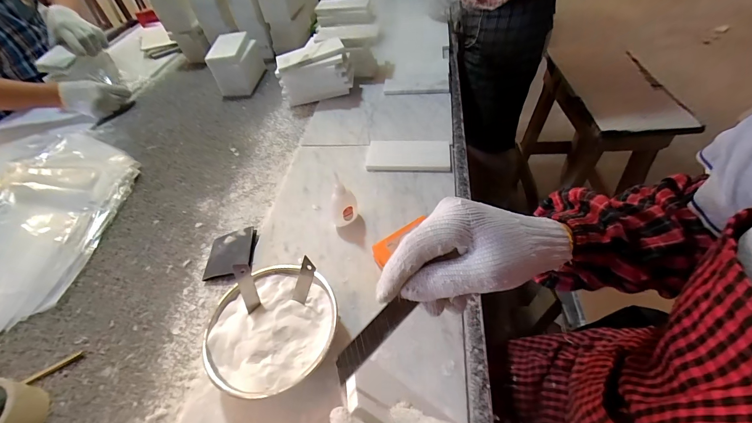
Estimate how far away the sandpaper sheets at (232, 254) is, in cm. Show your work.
Edge pixels: (253, 227), (203, 280)
Actual size ~ 11.2 cm
Size in pixels = sqrt((253 - 203)**2 + (280 - 227)**2) = 73 px
Focal length ~ 320 px
Depth = focal length * actual size / size in pixels = 320 * 11.2 / 73 = 49.1 cm
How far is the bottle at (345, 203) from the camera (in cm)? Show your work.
Edge pixels: (336, 173), (338, 227)
Actual size ~ 8.3 cm
Size in pixels = sqrt((338 - 336)**2 + (227 - 173)**2) = 54 px
Depth = focal length * actual size / size in pixels = 320 * 8.3 / 54 = 49.2 cm
